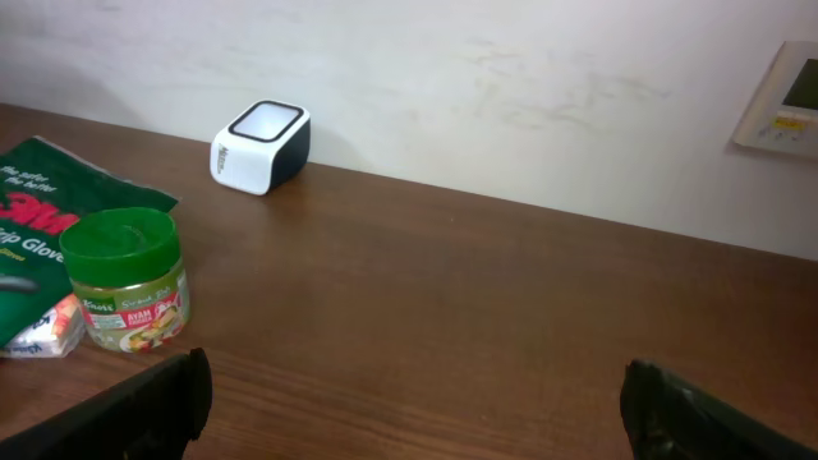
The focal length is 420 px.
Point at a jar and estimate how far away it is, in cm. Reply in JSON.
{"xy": [120, 243], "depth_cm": 26.7}
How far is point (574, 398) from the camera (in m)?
0.316
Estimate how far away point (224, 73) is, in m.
0.607
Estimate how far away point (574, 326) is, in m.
0.392
